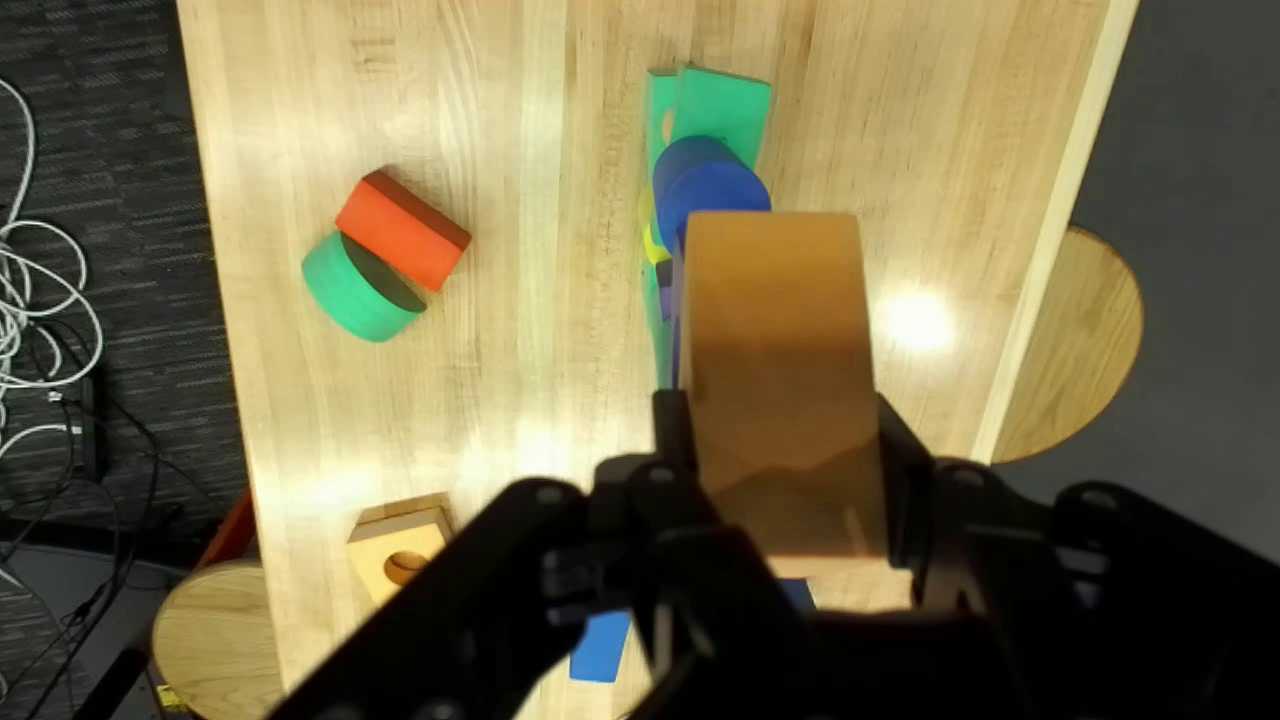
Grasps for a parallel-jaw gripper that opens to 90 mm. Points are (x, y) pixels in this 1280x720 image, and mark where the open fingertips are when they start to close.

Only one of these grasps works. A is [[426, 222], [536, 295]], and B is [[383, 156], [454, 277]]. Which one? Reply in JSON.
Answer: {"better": "B", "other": "finger_hits_object"}

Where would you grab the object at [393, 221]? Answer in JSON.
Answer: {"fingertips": [[345, 190], [474, 252]]}

